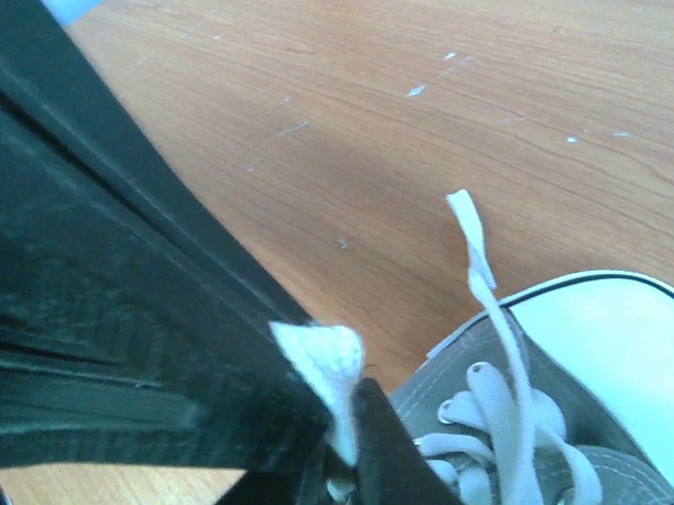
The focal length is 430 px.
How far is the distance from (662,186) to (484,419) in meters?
0.16

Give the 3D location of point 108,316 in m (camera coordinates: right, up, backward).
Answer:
(-0.021, -0.006, -0.040)

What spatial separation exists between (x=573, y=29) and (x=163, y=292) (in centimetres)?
32.7

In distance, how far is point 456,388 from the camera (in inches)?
5.60

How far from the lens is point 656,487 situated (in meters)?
0.12

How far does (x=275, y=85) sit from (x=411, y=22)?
4.43 inches

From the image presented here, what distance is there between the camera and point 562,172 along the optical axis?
0.740ft

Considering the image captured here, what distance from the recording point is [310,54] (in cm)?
33.3

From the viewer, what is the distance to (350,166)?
0.862ft

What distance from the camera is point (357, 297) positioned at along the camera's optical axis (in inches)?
8.53

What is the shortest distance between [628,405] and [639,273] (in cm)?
8.4

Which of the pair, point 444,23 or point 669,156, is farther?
point 444,23

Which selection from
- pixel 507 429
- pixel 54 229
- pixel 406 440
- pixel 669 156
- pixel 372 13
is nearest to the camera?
pixel 54 229

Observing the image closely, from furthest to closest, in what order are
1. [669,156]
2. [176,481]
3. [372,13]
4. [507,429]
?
[372,13] > [669,156] > [176,481] > [507,429]

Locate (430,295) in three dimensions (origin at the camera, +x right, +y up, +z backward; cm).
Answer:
(4.5, -2.1, -20.8)

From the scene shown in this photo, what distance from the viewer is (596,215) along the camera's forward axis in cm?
20.9

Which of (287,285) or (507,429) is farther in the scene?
(287,285)

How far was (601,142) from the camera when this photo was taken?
229mm

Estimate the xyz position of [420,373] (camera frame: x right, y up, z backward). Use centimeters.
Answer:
(3.0, -4.4, -15.5)

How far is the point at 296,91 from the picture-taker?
0.31m

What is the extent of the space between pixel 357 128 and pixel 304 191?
0.06m

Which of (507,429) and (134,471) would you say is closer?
(507,429)
